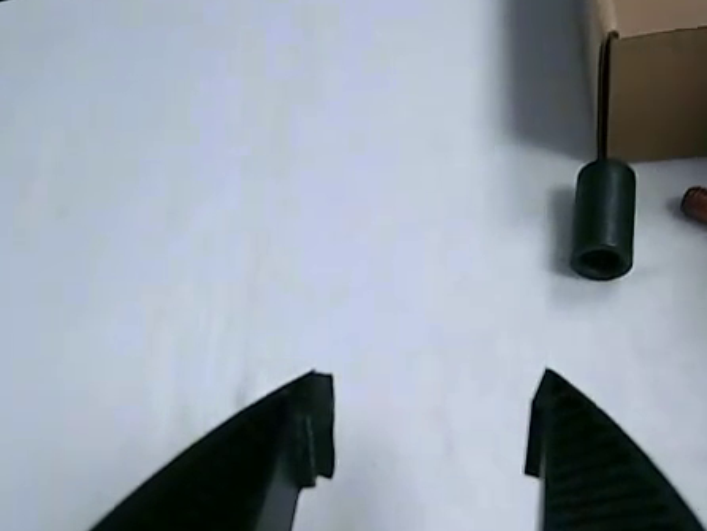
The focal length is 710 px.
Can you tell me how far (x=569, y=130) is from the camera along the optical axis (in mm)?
256

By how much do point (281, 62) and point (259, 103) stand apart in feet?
0.094

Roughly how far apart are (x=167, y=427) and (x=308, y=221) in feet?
0.285

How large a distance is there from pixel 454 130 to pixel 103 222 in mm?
141

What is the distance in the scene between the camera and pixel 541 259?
22.3 centimetres

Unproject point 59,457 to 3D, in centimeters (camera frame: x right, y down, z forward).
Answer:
(-8.9, 5.8, 21.8)

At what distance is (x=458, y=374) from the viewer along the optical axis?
8.01 inches

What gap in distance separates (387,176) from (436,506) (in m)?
0.126

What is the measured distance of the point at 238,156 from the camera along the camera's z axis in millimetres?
291

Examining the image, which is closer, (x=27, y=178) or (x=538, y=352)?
(x=538, y=352)

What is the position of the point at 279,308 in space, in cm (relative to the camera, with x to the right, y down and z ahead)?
(-2.4, 1.4, 23.4)

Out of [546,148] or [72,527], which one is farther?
[546,148]

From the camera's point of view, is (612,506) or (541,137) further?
(541,137)

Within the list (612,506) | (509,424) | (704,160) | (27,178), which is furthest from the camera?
(27,178)

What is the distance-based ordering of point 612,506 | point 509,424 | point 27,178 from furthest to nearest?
1. point 27,178
2. point 509,424
3. point 612,506

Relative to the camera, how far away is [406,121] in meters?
0.281

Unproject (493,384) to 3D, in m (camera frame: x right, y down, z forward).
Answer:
(0.039, 0.033, 0.199)

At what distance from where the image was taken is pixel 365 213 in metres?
0.253

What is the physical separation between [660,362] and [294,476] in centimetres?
11.9

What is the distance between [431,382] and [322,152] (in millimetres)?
115

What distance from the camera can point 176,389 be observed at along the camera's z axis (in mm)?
223

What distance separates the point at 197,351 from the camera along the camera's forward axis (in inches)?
9.08

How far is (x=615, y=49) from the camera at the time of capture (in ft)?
0.704
